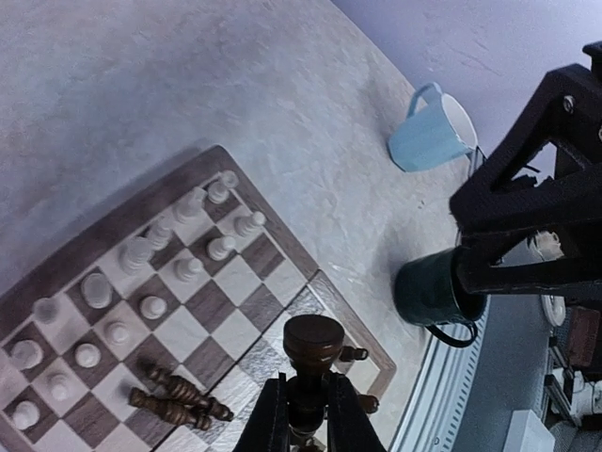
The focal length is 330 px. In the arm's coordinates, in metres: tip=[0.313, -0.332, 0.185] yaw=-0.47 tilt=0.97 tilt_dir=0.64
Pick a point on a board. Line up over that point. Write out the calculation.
Board: pixel (218, 333)
Going straight down, the gripper lands at: (306, 391)
Error right in the picture ≈ 0.020 m, after correcting for the viewing angle (in raw pixels, the point is left of the landing spot)
Error up in the picture ≈ 0.026 m
Picture right, in the arm's axes = (cos(yaw), sin(yaw)) = (cos(-0.47), sin(-0.47)) = (0.892, -0.453)
Picture up, in the arm's axes = (-sin(yaw), cos(yaw)) = (0.453, 0.892)
Move = error right × picture right + error up × picture up = 0.020 × (0.892, -0.453) + 0.026 × (0.453, 0.892) = (0.030, 0.014) m
Goal = tip + move = (0.313, -0.332) + (0.030, 0.014) = (0.343, -0.318) m
Length of the move = √(0.030² + 0.014²) = 0.033 m
Already lined up (within 0.02 m)? 0.033 ≥ 0.02, so no
